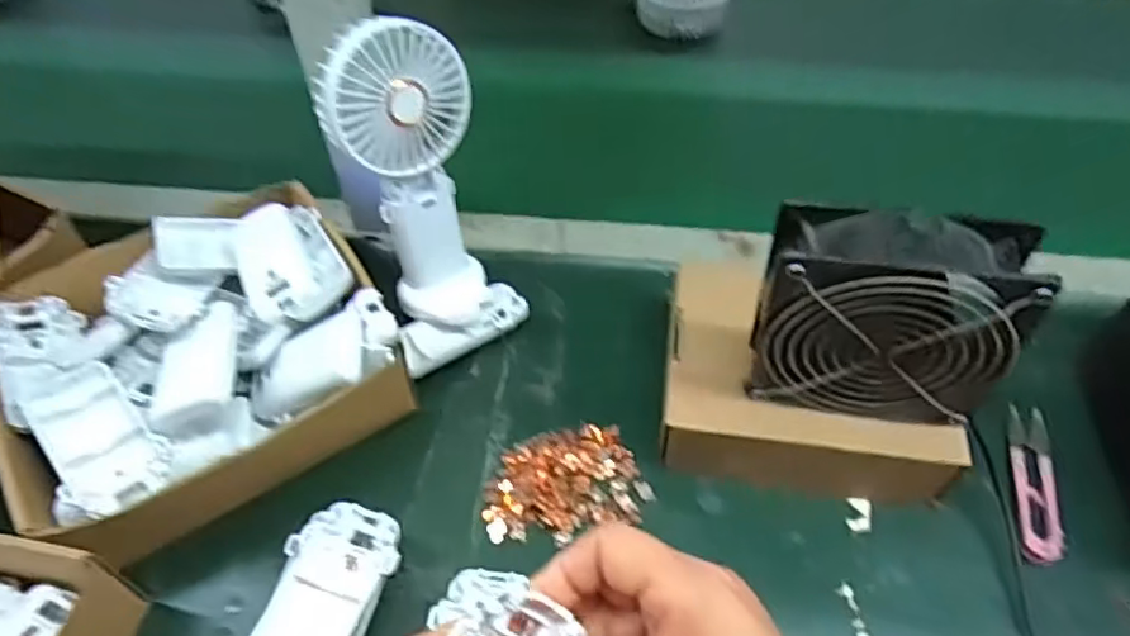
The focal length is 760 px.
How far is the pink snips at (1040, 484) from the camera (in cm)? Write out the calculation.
Edges: (1012, 403), (1037, 565)
True span ≈ 9.7 cm
Span in pixels = √((1037 - 1012)² + (565 - 403)²) = 164 px
Depth = focal length · true span / span in pixels = 760 · 9.7 / 164 = 45.0 cm
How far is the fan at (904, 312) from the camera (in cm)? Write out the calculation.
Edges: (757, 306), (1052, 306)
True span ≈ 15.0 cm
Span in pixels = 1052 - 757 = 295 px
Depth = focal length · true span / span in pixels = 760 · 15.0 / 295 = 38.6 cm
